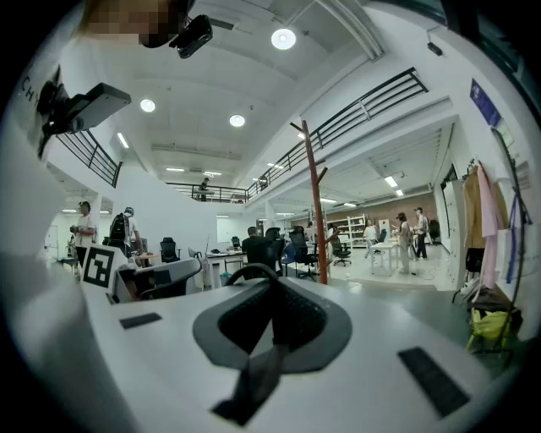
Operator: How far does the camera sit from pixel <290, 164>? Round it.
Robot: About 4.04 meters.
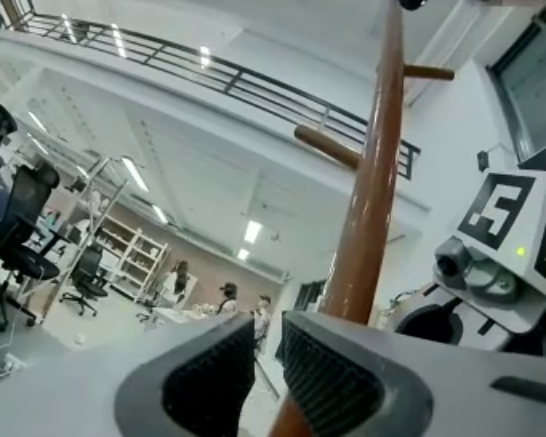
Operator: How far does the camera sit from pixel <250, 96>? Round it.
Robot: About 2.91 meters.
